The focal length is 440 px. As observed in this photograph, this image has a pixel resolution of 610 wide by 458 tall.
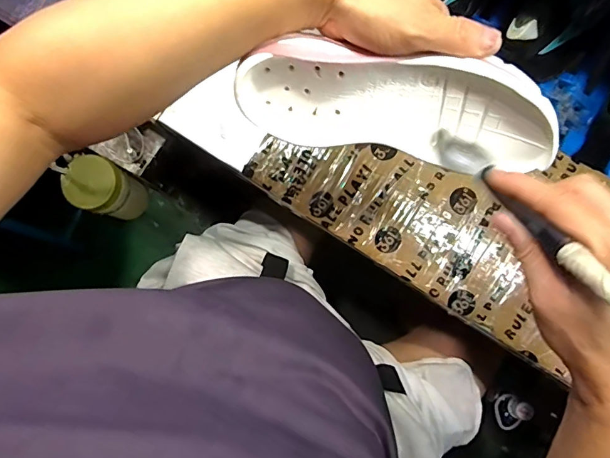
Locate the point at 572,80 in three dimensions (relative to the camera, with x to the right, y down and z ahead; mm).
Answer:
(365, -202, 603)

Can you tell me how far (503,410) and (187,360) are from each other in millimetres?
909

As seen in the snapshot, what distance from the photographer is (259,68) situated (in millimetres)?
336

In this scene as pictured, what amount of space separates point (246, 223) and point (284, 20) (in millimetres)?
394

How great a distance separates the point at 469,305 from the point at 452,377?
15.0 cm

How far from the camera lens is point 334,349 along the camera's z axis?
1.290 ft

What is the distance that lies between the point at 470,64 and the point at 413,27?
2.03 inches

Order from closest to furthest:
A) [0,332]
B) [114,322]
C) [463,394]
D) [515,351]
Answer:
[0,332] < [114,322] < [515,351] < [463,394]

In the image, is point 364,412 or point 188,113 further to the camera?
point 188,113

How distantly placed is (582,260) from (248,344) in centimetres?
22.0

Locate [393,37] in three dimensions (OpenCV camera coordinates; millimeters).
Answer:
(57, -124, 288)

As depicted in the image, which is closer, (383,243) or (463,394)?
(383,243)

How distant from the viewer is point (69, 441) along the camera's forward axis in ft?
0.641

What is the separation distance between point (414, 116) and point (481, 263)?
0.266 meters

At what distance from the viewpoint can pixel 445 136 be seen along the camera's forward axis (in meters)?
0.336

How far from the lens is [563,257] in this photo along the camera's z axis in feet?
0.814

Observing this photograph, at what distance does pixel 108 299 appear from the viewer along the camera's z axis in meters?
0.266

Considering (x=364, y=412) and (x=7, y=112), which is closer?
(x=7, y=112)

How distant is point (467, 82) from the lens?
1.038 ft

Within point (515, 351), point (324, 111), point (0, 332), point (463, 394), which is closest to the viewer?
point (0, 332)

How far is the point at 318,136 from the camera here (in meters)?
0.364

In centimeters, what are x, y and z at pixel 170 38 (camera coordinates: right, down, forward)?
(-8.5, -12.0, 28.0)

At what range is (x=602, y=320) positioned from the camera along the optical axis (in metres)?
0.249
